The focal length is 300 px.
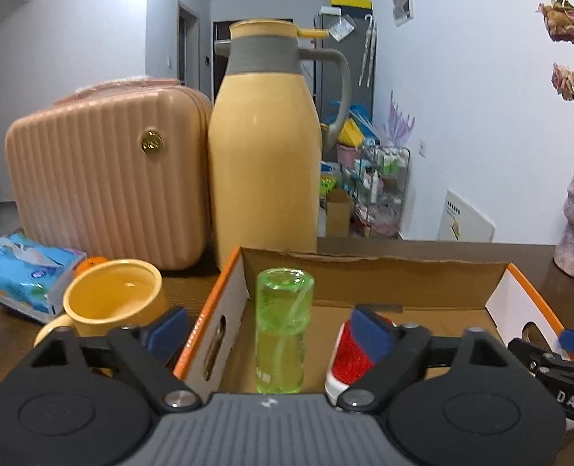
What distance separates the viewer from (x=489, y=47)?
33.03 inches

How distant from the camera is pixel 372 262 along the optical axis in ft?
1.025

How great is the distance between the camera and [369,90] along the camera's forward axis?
2.574 m

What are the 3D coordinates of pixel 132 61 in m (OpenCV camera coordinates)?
(-1.267, -1.446, 2.012)

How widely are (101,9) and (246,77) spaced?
9.182 ft

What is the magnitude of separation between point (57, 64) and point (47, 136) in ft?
9.524

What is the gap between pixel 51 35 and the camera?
1.784 meters

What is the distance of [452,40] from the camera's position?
110.5 centimetres

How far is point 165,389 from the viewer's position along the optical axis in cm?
6.1

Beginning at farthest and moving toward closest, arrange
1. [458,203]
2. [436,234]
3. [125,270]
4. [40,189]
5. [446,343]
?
[436,234], [458,203], [40,189], [125,270], [446,343]

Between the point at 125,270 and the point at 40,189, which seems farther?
the point at 40,189

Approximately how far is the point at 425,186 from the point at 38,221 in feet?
5.748

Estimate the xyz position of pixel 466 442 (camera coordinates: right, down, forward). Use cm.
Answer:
(3.5, 4.0, 4.0)

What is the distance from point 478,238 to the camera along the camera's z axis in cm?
106.3

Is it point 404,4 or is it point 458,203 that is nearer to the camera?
point 458,203

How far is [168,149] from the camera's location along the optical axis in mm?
301

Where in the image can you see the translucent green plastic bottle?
(281, 332)

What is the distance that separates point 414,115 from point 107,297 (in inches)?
76.09
